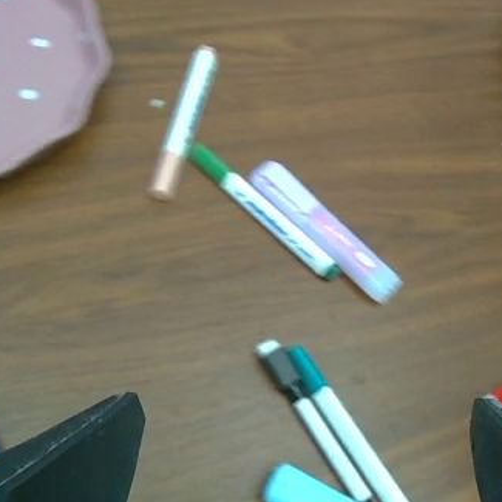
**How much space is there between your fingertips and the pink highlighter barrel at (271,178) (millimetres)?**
263

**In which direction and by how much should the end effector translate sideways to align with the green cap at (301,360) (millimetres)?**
left: 12

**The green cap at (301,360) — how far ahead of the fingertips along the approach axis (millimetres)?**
134

